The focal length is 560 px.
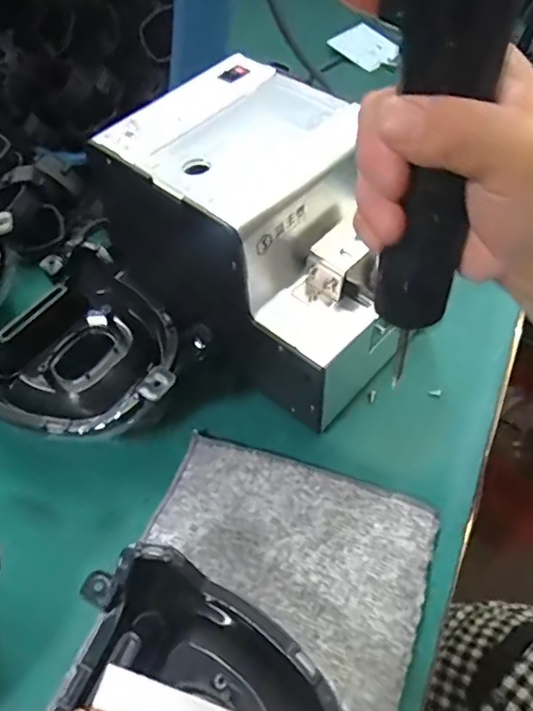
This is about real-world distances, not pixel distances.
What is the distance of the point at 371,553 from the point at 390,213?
19.3 cm

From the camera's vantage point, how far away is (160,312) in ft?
1.243

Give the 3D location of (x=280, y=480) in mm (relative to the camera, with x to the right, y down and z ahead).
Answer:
(8, 76, 340)

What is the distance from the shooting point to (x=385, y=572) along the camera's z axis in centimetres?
30.7

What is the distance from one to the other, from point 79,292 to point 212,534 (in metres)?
0.197

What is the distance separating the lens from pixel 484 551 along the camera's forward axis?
1103mm

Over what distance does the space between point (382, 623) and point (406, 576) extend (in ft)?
0.091

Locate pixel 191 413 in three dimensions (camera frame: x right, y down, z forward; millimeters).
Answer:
(-49, 38, 369)

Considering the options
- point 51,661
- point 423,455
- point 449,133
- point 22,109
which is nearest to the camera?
point 449,133

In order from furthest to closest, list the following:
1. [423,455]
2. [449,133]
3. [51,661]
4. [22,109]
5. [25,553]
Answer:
[22,109], [423,455], [25,553], [51,661], [449,133]

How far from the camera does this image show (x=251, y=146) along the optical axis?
33.6 cm

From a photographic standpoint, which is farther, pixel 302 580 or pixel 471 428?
pixel 471 428

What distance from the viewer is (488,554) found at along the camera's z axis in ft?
3.611

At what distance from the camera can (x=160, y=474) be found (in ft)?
1.153

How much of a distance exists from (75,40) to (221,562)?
43.6cm

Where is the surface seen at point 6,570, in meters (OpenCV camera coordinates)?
(-0.150, 0.124, 0.324)

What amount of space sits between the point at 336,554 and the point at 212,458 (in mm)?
94

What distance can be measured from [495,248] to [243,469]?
0.199 meters

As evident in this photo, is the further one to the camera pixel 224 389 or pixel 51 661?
pixel 224 389

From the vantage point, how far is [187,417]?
1.210ft

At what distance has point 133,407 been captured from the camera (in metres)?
0.334

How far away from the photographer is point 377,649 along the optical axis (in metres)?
0.283

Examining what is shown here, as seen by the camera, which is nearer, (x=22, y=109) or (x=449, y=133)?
(x=449, y=133)
